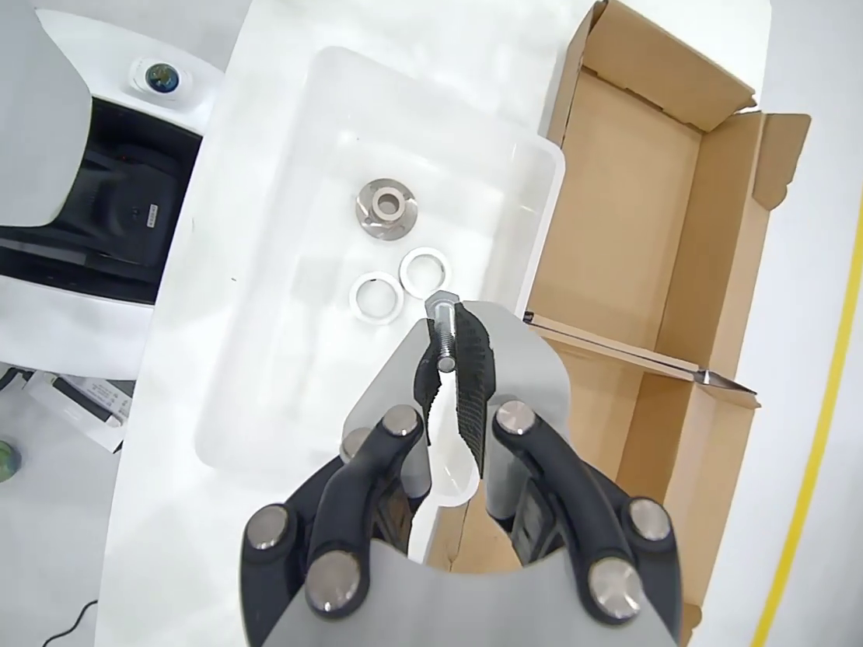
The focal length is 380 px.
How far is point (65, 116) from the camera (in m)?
0.296
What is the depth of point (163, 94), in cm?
55.4
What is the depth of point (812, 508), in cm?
156.7
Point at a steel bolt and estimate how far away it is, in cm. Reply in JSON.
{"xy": [441, 333], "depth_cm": 12.5}
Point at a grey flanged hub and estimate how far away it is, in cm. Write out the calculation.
Position in the image: (386, 210)
Opposite edges: (363, 186), (408, 231)
Span in pixels = sqrt((408 - 363)^2 + (231 - 186)^2) = 64 px
Physical span ≈ 5.5 cm
Distance from the camera = focal length * physical span / span in pixels = 380 * 5.5 / 64 = 32.7 cm
